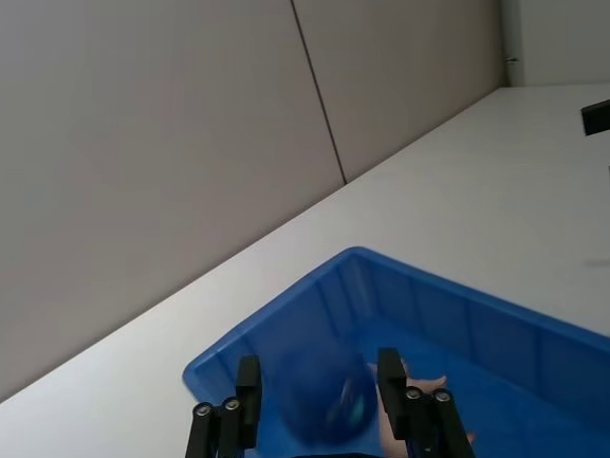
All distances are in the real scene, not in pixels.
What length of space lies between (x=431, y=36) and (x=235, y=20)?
35.5cm

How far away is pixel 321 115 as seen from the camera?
59.8 centimetres

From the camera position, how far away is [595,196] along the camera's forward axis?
1.432ft

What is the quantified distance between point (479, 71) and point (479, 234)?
46.8cm

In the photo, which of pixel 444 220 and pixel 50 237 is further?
pixel 444 220

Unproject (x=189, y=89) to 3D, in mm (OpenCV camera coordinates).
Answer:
(-134, -162, 479)

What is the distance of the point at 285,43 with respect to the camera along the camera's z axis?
0.540 metres

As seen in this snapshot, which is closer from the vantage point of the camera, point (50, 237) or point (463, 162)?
point (50, 237)

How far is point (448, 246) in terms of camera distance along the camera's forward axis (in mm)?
436

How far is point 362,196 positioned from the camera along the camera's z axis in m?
0.598

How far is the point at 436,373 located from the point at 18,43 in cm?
46.1

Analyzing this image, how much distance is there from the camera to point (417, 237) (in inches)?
18.42

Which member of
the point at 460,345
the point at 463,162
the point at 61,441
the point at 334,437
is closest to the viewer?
the point at 334,437

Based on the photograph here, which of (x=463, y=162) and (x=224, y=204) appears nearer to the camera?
(x=224, y=204)

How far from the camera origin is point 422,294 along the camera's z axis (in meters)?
0.303

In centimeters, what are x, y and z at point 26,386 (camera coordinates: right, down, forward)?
(-29.7, 16.8, 43.5)

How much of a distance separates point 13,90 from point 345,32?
1.367ft

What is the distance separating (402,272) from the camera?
0.310 m

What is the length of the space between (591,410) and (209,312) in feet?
1.132

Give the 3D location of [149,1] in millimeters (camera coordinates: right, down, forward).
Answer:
(-165, -241, 435)

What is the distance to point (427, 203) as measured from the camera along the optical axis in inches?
20.72

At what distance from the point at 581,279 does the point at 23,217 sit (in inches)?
20.14

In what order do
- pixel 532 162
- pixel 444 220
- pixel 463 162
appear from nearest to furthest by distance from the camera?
pixel 444 220, pixel 532 162, pixel 463 162
